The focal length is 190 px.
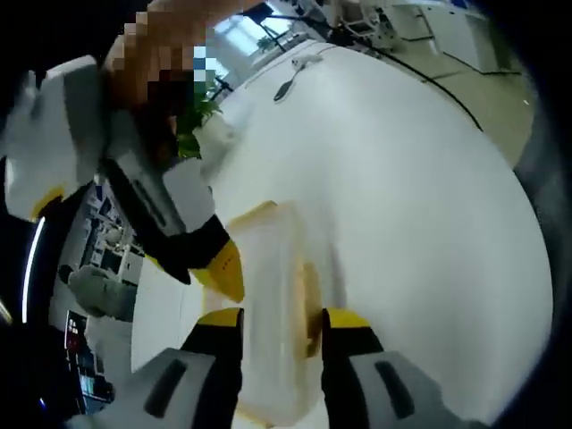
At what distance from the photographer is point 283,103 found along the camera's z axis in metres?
0.45

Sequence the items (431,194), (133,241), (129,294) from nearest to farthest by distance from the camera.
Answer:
(431,194) < (129,294) < (133,241)

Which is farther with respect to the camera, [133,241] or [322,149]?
[133,241]

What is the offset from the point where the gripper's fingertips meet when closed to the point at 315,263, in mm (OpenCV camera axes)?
(36, -7, 69)

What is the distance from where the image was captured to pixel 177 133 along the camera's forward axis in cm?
39.6

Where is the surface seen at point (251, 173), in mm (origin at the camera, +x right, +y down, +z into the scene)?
(-63, -95, 364)

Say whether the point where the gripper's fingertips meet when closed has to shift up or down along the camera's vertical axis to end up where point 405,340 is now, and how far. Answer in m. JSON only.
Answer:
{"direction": "down", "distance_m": 0.044}

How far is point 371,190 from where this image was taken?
0.609 ft

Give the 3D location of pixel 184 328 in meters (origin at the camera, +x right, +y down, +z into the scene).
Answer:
(-0.195, 0.211, 0.292)

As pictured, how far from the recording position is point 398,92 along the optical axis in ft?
0.70

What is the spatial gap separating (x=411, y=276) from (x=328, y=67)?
58.4 cm

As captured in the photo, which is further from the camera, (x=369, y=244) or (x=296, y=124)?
(x=296, y=124)

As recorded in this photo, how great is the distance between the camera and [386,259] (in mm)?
148

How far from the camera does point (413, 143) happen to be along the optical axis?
17.0cm

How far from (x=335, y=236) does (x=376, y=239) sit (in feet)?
0.15

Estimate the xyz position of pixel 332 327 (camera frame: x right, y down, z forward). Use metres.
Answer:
(0.025, 0.055, 0.084)

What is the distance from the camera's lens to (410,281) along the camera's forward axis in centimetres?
12.5

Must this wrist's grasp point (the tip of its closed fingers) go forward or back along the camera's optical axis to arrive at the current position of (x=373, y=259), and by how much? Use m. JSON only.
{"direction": "forward", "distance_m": 0.032}

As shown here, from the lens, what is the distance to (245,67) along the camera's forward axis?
3685 millimetres

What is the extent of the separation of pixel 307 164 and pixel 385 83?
230mm

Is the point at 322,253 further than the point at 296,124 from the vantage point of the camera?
No

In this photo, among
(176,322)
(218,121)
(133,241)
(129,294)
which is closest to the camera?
(176,322)

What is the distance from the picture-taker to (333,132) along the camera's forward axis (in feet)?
0.87

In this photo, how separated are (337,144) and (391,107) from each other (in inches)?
4.38

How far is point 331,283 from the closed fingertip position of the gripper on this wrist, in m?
0.07

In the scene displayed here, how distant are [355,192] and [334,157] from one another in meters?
0.07

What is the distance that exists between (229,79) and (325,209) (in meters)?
5.67
